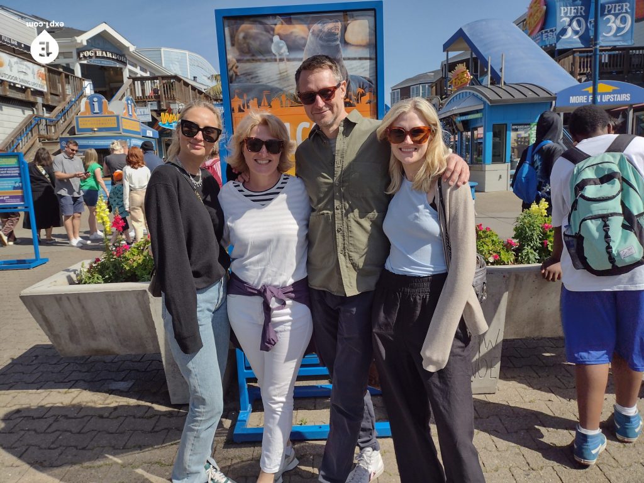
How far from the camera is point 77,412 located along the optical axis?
328 cm

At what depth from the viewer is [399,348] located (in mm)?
2002

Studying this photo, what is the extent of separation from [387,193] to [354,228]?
0.21m

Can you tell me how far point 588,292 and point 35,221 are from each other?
8870 mm

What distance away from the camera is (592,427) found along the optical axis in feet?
8.21

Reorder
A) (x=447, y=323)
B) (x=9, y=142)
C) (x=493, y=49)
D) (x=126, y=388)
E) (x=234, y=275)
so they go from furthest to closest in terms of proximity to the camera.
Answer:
(x=493, y=49) → (x=9, y=142) → (x=126, y=388) → (x=234, y=275) → (x=447, y=323)

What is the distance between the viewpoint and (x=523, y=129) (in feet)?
50.2

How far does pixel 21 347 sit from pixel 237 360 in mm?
2810

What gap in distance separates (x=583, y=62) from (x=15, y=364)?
86.8 ft

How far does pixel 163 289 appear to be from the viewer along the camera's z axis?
77.1 inches

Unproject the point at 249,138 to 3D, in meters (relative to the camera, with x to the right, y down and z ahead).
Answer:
(-0.33, -0.48, 2.11)

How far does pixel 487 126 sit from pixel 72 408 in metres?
14.7

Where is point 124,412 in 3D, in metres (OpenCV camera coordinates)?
(-1.40, 1.21, 3.25)

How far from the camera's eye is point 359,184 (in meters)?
2.05

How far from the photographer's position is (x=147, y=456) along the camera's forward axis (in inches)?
108

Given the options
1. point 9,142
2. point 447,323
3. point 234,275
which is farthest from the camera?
point 9,142

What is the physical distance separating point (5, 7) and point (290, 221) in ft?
85.5

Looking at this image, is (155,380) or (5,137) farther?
(5,137)

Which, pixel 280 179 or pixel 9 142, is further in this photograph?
pixel 9 142

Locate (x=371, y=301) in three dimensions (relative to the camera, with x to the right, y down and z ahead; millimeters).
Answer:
(224, 273, 2086)

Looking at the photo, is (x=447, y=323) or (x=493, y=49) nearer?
(x=447, y=323)

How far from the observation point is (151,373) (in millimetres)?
3844

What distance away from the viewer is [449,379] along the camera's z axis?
6.25 ft
